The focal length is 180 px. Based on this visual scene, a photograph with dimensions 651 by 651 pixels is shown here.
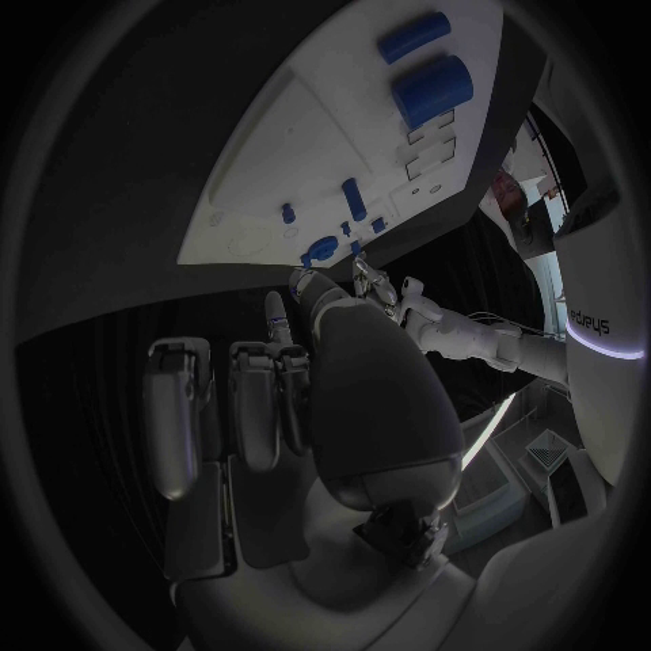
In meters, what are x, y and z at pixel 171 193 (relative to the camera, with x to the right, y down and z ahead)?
(-0.127, -0.090, 0.108)

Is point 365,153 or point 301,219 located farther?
point 301,219

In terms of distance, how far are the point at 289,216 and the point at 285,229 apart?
7.4 centimetres

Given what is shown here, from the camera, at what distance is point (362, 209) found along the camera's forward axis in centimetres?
17.3

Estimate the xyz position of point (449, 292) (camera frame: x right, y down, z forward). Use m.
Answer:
(0.977, -0.197, 1.173)

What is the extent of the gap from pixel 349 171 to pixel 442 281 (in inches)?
53.65

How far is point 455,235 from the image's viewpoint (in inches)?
44.34

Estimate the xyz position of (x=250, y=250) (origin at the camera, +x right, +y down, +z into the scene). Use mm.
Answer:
(-103, -87, 246)

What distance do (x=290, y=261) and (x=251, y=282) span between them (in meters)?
0.094

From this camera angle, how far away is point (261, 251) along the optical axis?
266 millimetres

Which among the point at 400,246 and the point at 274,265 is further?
the point at 400,246

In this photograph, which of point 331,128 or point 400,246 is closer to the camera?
point 331,128

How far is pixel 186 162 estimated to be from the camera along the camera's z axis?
95 millimetres

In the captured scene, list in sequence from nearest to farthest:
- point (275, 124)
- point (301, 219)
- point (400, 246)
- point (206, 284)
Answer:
point (275, 124), point (301, 219), point (206, 284), point (400, 246)

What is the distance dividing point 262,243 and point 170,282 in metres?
0.149

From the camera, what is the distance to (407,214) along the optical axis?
0.343 metres

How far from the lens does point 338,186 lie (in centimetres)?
17.7

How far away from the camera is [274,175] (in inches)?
5.09

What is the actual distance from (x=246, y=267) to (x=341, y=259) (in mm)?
262

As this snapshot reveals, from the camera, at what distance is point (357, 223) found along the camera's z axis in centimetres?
30.2

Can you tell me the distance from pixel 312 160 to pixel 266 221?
0.094 metres

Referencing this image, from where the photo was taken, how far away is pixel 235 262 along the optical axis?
0.842ft

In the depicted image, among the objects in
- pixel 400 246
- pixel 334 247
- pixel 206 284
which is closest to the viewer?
pixel 206 284
